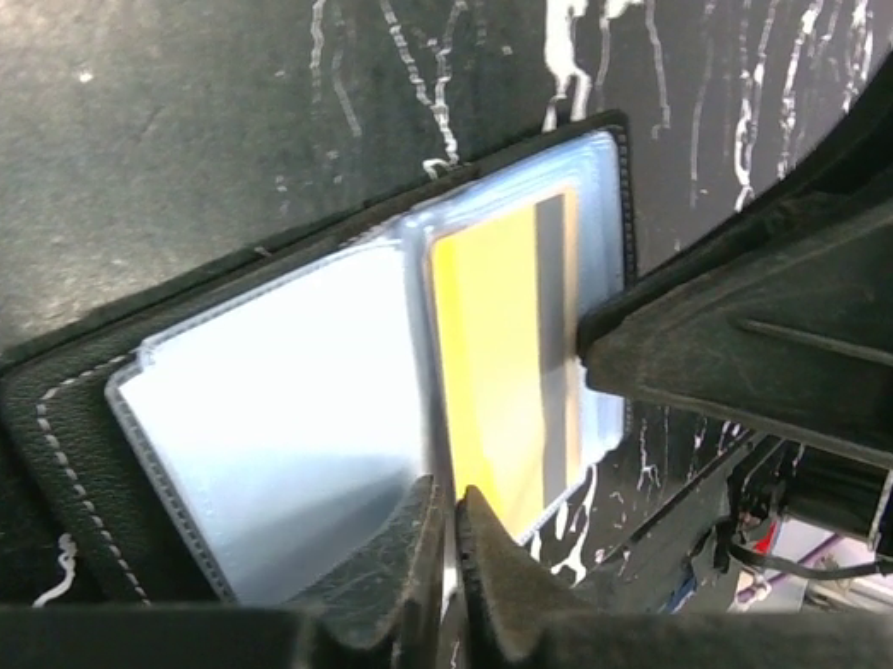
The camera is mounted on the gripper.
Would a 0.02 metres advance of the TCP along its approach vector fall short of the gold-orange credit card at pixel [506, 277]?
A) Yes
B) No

A

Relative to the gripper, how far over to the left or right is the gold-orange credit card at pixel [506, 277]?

Right 1.2 centimetres.

